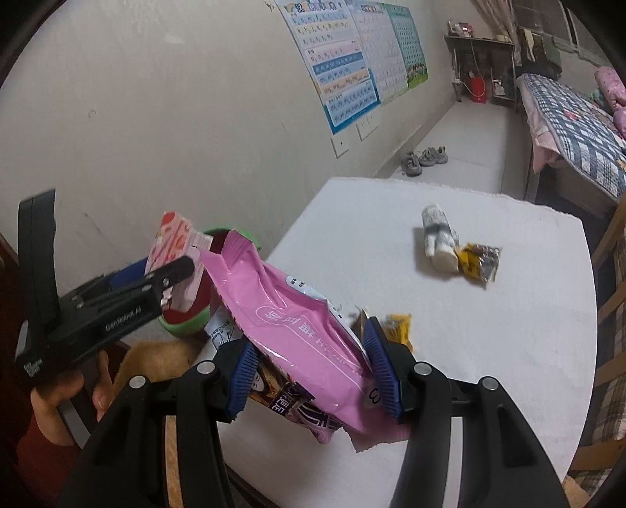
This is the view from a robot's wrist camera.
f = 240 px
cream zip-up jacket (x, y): Not visible
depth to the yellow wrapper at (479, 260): 23.9 centimetres
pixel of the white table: (489, 332)
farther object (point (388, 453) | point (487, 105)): Point (487, 105)
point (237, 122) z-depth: 55.5 centimetres
